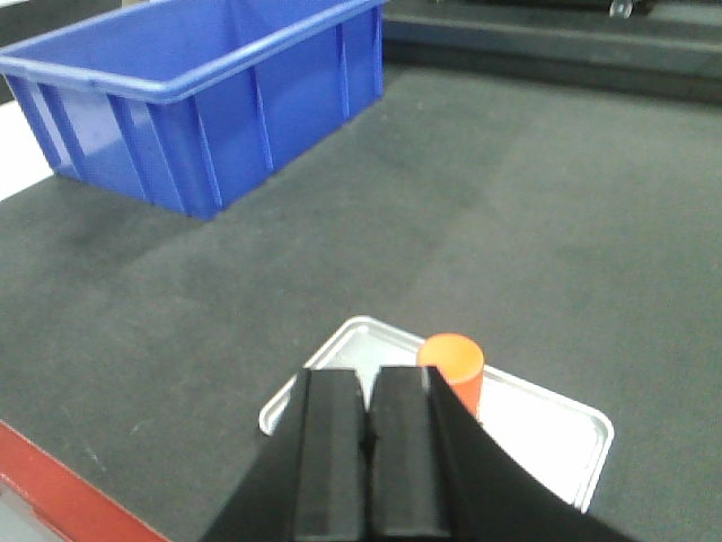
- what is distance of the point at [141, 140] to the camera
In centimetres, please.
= 65.5
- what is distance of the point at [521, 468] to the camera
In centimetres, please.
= 8.2
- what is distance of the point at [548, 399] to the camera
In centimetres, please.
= 43.5
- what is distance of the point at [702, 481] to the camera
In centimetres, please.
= 37.9
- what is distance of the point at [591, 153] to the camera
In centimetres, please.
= 74.7
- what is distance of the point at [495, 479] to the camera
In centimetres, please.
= 7.6
